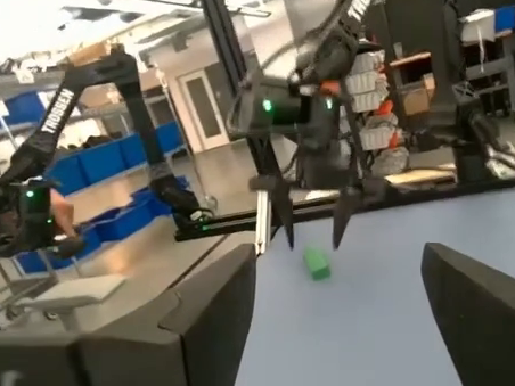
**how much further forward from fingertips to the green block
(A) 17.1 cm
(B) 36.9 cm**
(B) 36.9 cm

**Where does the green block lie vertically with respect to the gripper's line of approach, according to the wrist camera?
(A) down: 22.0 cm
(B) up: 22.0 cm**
(A) down: 22.0 cm

